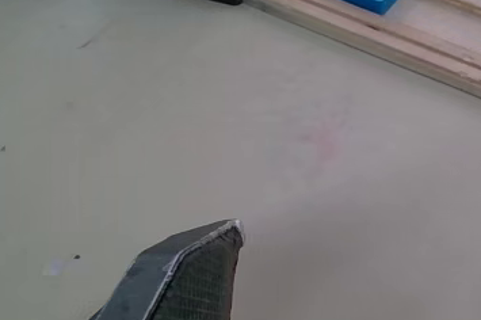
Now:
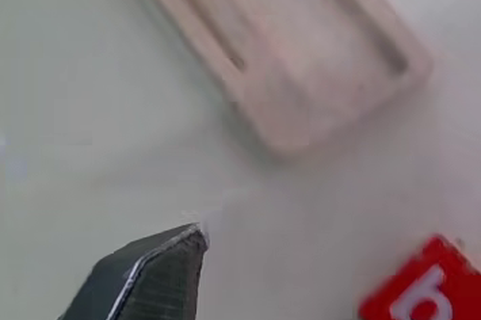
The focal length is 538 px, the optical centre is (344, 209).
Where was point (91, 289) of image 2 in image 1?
on the gripper
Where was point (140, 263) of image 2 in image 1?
on the gripper
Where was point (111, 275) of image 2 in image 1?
on the gripper
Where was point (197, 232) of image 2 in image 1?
on the gripper
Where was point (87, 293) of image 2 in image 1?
on the gripper
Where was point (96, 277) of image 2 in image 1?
on the gripper
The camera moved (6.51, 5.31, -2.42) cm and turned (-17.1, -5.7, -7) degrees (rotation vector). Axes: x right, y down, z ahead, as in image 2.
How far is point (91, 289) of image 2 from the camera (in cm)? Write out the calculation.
In image 1: it moves with the camera, so can't triangulate
Depth ≈ 7.1 cm
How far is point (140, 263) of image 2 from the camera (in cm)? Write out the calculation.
In image 1: it moves with the camera, so can't triangulate
Depth ≈ 7.6 cm
